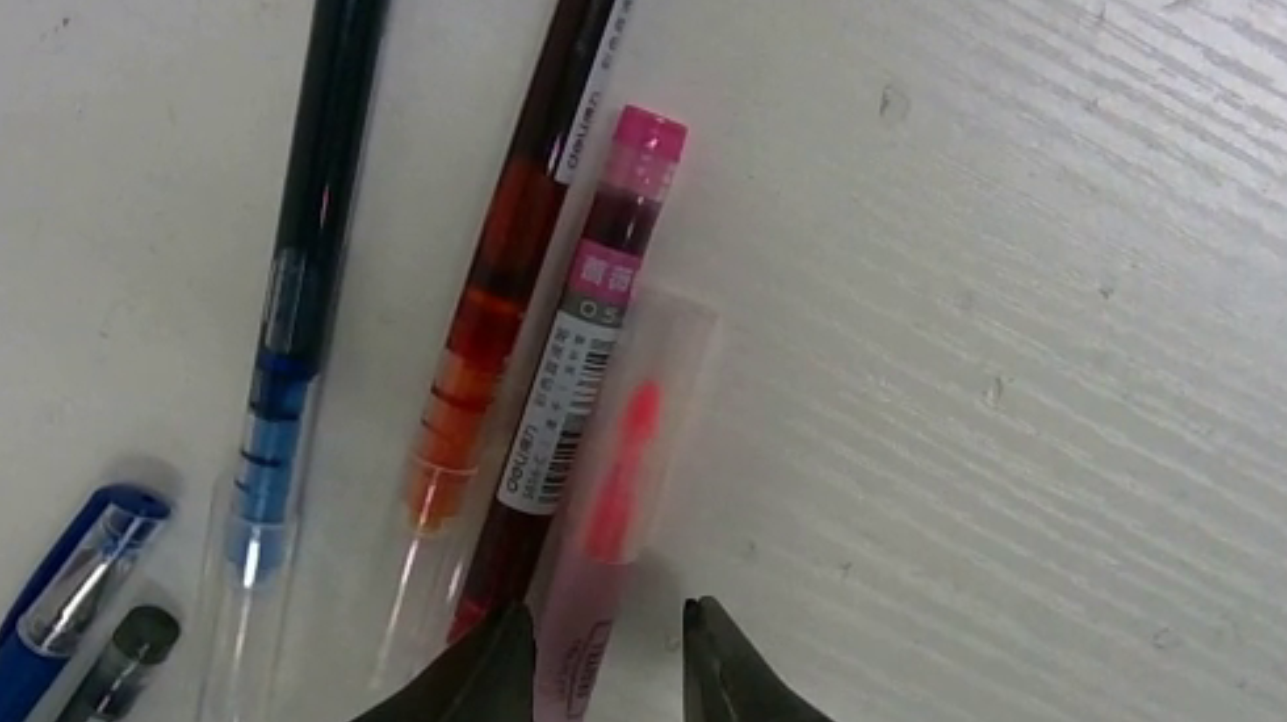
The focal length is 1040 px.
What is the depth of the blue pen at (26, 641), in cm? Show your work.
True size ~ 1.2 cm
Edge pixels: (4, 626), (62, 666)
Apparent size = sqrt((62 - 4)**2 + (666 - 626)**2) = 70 px
Depth = focal length * true size / apparent size = 1040 * 1.2 / 70 = 17.8 cm
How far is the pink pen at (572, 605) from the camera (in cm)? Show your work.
True size ~ 1.1 cm
Edge pixels: (542, 596), (612, 619)
Apparent size = sqrt((612 - 542)**2 + (619 - 596)**2) = 74 px
Depth = focal length * true size / apparent size = 1040 * 1.1 / 74 = 15.5 cm
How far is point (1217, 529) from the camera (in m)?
0.146
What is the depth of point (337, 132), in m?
0.145
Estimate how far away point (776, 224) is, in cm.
14.4
